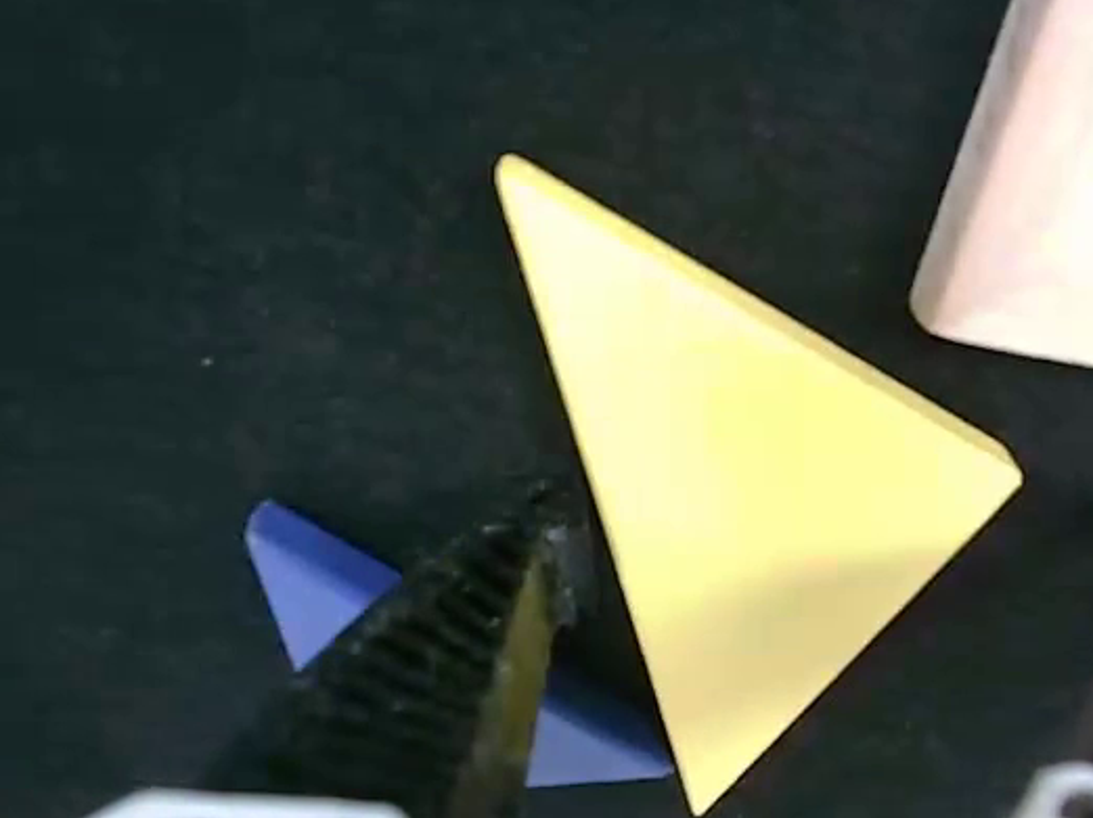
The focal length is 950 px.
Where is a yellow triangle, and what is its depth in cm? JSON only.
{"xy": [733, 515], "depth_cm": 11.1}
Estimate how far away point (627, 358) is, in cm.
10.3
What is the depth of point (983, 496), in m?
0.109
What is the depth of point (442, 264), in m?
0.103
